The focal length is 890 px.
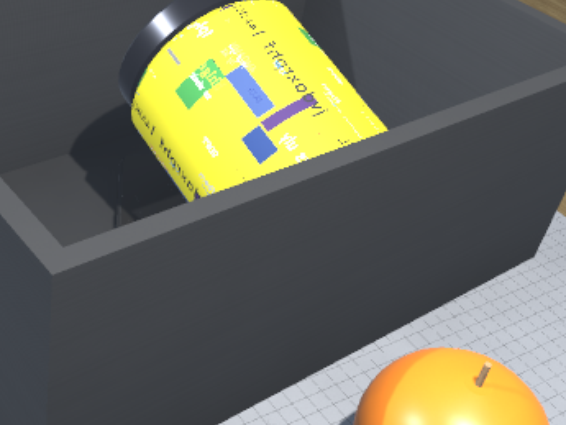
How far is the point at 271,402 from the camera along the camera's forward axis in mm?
383

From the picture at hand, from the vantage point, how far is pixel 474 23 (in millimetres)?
474

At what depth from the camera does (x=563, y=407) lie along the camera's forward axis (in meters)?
0.42

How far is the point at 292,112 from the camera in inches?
14.38

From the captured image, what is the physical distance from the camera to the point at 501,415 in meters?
0.32

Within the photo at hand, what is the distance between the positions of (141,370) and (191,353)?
0.02 m

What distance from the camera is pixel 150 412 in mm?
325

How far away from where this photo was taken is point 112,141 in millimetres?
508

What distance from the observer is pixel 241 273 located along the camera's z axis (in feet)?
1.02

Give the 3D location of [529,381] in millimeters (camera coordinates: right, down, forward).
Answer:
(110, 77, 425)

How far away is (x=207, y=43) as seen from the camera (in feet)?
1.24

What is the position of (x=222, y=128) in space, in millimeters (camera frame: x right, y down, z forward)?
(-25, -34, 368)

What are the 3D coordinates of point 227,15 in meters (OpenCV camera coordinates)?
(-0.024, -0.084, 0.382)
